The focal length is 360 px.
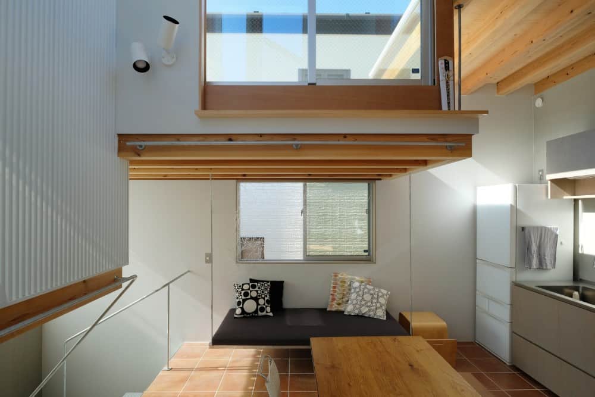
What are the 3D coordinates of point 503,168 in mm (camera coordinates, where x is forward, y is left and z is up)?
(4629, -2620, 379)

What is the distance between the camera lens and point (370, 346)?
2561 mm

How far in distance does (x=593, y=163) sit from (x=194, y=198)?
4233 millimetres

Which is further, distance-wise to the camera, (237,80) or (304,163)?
(304,163)

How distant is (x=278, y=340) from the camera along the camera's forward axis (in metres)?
3.63

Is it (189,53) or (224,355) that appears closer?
(189,53)

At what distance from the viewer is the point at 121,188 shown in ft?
8.02

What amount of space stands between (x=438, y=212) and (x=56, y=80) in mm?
4244

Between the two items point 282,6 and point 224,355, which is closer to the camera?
point 282,6

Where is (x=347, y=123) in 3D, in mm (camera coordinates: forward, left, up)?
(2381, -330, 491)

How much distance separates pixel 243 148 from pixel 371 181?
264cm

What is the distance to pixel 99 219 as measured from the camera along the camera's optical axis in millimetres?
2158

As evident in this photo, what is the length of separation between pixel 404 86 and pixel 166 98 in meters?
1.61

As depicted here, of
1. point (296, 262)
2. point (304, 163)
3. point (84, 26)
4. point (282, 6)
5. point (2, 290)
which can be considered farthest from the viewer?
point (296, 262)

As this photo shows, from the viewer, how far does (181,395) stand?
3.36 meters

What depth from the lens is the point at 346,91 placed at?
2.48 m

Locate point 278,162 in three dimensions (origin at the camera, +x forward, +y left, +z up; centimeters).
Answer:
(304, 16, 30)

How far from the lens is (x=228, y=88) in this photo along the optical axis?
2.49 meters

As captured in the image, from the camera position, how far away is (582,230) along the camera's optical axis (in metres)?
3.84

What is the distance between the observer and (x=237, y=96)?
2.49 meters

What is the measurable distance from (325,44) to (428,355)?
2.22 metres

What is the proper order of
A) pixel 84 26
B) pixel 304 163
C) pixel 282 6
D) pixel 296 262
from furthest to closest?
pixel 296 262
pixel 304 163
pixel 282 6
pixel 84 26

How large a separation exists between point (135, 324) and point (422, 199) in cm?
405
